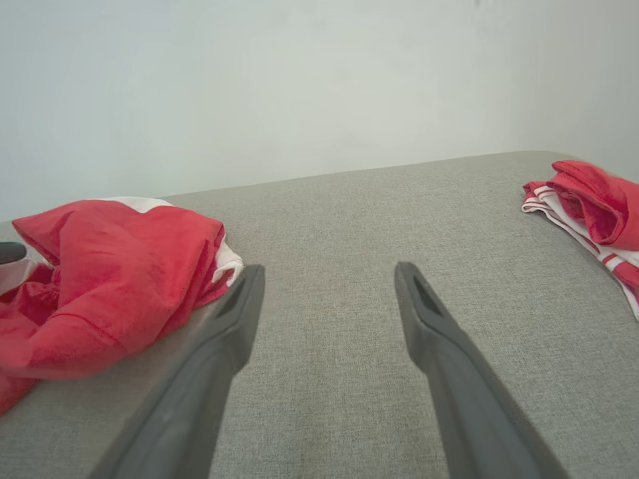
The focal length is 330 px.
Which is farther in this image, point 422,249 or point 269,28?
point 269,28

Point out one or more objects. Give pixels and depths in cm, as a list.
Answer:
- garment (95, 280): 19.1 cm

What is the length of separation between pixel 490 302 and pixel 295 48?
54.5 centimetres

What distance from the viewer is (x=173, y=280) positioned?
0.224m

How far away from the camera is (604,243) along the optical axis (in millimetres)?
217

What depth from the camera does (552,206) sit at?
0.935 feet

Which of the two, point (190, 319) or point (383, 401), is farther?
point (190, 319)

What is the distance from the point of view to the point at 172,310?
210mm

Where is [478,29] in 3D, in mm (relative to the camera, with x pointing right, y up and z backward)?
(267, 353, -548)

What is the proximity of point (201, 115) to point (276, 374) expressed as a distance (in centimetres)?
58.0

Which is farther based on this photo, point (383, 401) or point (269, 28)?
point (269, 28)

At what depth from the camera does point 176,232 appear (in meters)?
0.262

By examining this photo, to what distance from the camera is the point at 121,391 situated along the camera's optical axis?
20.3cm

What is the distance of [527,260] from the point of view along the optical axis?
245 millimetres

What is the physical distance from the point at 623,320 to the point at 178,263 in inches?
11.84

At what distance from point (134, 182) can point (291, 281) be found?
1.960ft

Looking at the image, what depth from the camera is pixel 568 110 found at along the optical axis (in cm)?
59.0

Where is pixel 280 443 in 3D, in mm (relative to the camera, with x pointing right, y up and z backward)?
(-21, -107, -164)
